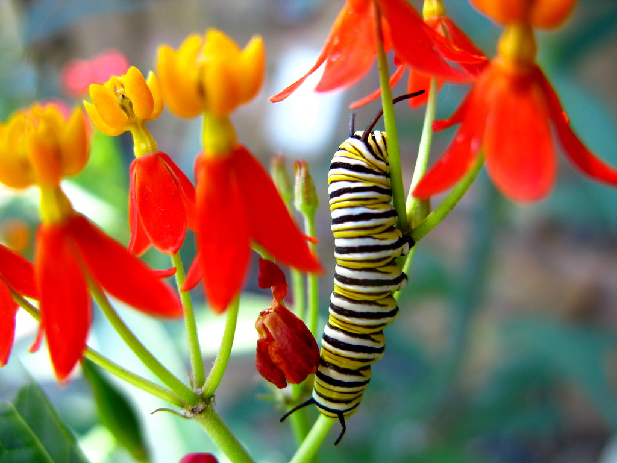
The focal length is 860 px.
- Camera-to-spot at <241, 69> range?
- Relative to the camera, the spot at <241, 69> sits at a depth of 0.055 m.
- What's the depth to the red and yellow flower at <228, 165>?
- The red and yellow flower at <228, 165> has a depth from the camera of 0.055 m.
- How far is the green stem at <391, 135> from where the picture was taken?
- The camera sees the green stem at <391, 135> at a depth of 0.060 m.
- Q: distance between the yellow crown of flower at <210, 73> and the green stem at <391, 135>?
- From the yellow crown of flower at <210, 73> to the green stem at <391, 135> it is 0.014 m.
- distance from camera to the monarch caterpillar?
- The estimated depth of the monarch caterpillar from the camera is 0.061 m.
